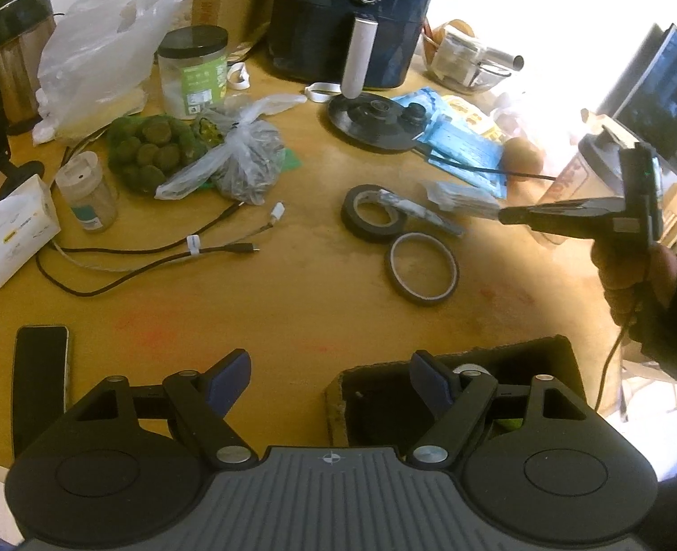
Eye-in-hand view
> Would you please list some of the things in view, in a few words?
Phone, tape rolls, cables, jars, plastic bags, open box.
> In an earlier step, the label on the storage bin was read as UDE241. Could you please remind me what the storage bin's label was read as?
It was UDE241.
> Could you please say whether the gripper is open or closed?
The gripper is open.
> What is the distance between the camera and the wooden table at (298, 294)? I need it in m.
0.29
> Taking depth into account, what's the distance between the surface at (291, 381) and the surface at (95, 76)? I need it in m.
0.39
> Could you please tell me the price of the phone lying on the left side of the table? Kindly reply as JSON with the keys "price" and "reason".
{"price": null, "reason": "The price cannot be told from the photo."}
